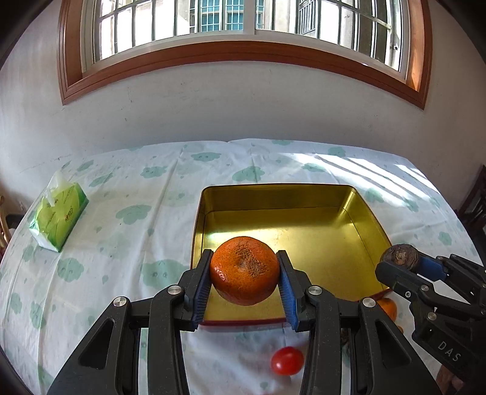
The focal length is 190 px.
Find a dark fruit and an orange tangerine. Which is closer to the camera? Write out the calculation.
Dark fruit: pixel (399, 255), depth ≈ 11.6 cm
Orange tangerine: pixel (244, 270), depth ≈ 9.1 cm
Depths: 9.1 < 11.6
Closer to the camera: orange tangerine
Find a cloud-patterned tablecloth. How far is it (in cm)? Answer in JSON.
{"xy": [121, 243], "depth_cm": 23.1}
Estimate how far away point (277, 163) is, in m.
0.397
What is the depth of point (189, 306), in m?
0.070
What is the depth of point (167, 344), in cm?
4.5
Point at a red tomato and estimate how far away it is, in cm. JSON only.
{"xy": [287, 360], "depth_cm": 11.9}
